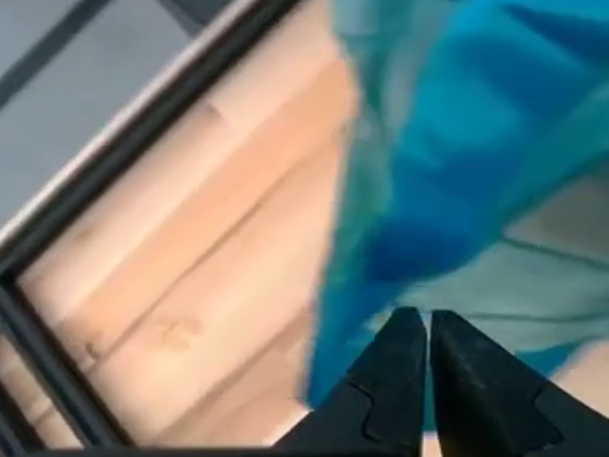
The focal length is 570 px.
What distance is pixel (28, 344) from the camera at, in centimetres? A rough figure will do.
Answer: Depth: 45 cm.
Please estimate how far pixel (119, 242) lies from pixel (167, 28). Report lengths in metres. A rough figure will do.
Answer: roughly 1.13 m
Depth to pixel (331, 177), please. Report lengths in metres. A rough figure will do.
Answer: 0.42 m or so.
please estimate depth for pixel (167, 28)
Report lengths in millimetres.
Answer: Its depth is about 1459 mm.
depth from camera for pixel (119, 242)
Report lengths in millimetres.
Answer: 460 mm from the camera.
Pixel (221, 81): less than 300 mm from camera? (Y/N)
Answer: N
